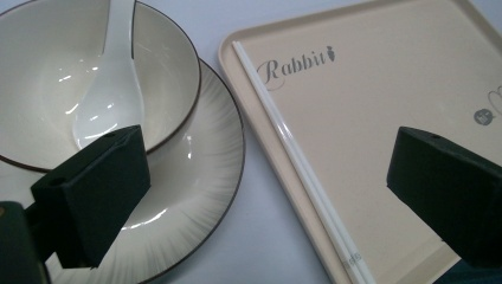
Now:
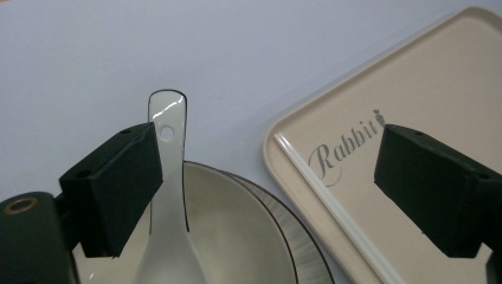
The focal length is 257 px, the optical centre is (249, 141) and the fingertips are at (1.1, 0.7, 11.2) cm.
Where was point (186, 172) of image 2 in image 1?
[138, 11]
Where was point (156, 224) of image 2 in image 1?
[108, 47]
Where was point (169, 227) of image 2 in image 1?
[117, 51]
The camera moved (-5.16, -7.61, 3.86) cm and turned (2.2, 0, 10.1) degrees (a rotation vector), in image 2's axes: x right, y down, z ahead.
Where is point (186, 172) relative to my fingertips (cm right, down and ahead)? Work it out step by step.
In image 1: (138, 11)
Lens distortion: small
Without the rotation = (138, 11) rotated by (-2.2, 0, -10.1) degrees = (120, 44)
Parallax in y = 44 - 172 = -128 px
Pixels from centre = 44 - 141 = -97 px
Depth = (focal length * move down - pixels from centre * move ahead) / parallax = (257 * (-7.61) - (-97) * 3.86) / (-128) = (-1955.77 - (-374.42)) / (-128) = -1581.35 / (-128) = 12.4 cm
Right of the camera = (x - centre x) * depth / focal length = (186 - 249) * 12.4 / 257 = -3.0 cm
Down from the camera = (y - centre y) * depth / focal length = (172 - 141) * 12.4 / 257 = 1.5 cm
Offset = (right, down, depth) - fingertips = (-3.0, 1.5, 12.4) - (1.1, 0.7, 11.2) = (-4.1, 0.8, 1.2) cm
Between the fingers? maybe
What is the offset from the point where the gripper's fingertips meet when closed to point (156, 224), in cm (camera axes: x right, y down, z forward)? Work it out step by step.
In image 1: (108, 47)
Lens distortion: small
Without the rotation = (108, 47) rotated by (-2.2, 0, -10.1) degrees = (96, 84)
Parallax in y = 84 - 224 = -140 px
Pixels from centre = 84 - 141 = -57 px
Depth = (focal length * move down - pixels from centre * move ahead) / parallax = (257 * (-7.61) - (-57) * 3.86) / (-140) = (-1955.77 - (-220.02)) / (-140) = -1735.75 / (-140) = 12.4 cm
Right of the camera = (x - centre x) * depth / focal length = (156 - 249) * 12.4 / 257 = -4.5 cm
Down from the camera = (y - centre y) * depth / focal length = (224 - 141) * 12.4 / 257 = 4.0 cm
Offset = (right, down, depth) - fingertips = (-4.5, 4.0, 12.4) - (1.1, 0.7, 11.2) = (-5.6, 3.3, 1.2) cm
Between the fingers? no
